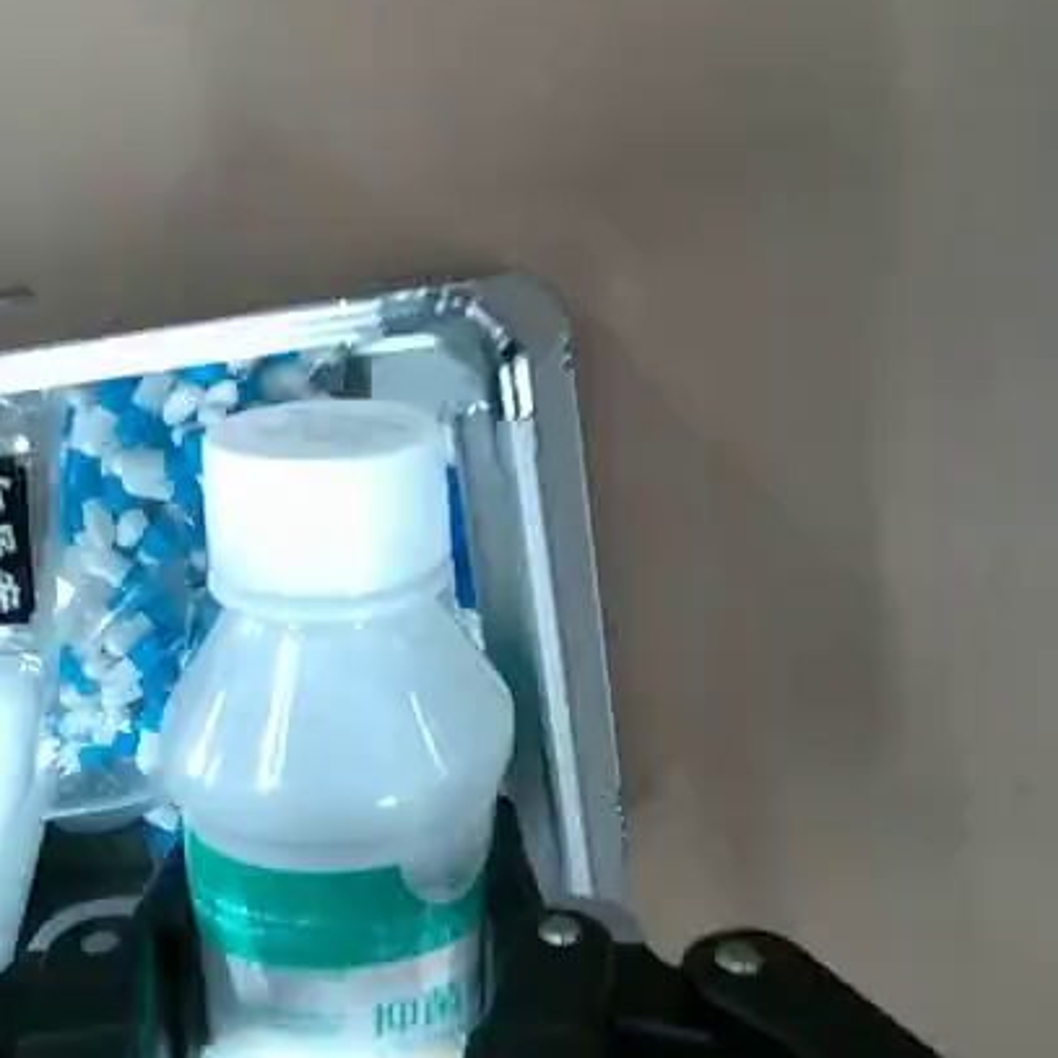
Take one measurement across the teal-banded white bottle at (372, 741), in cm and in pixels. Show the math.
True size ≈ 4.1 cm
Edges: (161, 768), (509, 724)
Size in pixels = √((509 - 161)² + (768 - 724)²) = 351 px
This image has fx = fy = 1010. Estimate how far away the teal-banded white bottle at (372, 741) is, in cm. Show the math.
Depth = focal length × true size / size in pixels = 1010 × 4.1 / 351 = 11.8 cm
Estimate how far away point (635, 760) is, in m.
0.278
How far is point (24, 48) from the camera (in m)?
0.265
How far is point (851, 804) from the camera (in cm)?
27.0
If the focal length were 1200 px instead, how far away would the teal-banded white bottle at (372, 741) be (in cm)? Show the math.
Depth = focal length × true size / size in pixels = 1200 × 4.1 / 351 = 14.0 cm
